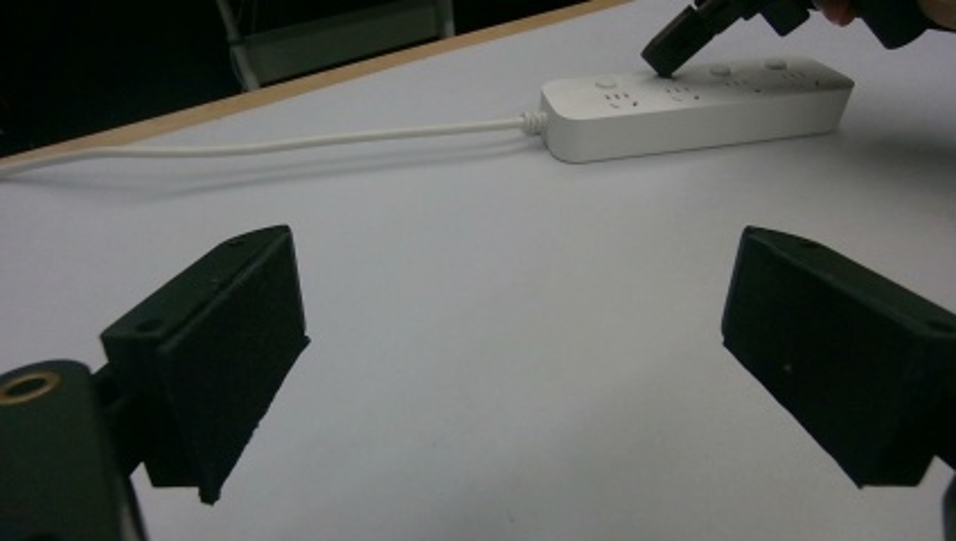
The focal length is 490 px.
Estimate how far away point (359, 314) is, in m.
0.235
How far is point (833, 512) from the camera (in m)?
0.153
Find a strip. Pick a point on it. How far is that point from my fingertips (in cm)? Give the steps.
Where the fingertips would meet: pixel (521, 279), depth ≈ 11.2 cm
Strip: pixel (697, 107), depth ≈ 31.2 cm
Ahead = object depth - fingertip depth = 31.2 - 11.2 = 20.0 cm
Right of the fingertips ≈ 13.1 cm
Down from the fingertips ≈ -10.7 cm
Total distance = √(ahead² + right² + down²) = √(20.0² + 13.1² + (-10.7)²) = 26.2 cm
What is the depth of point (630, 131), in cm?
31.6
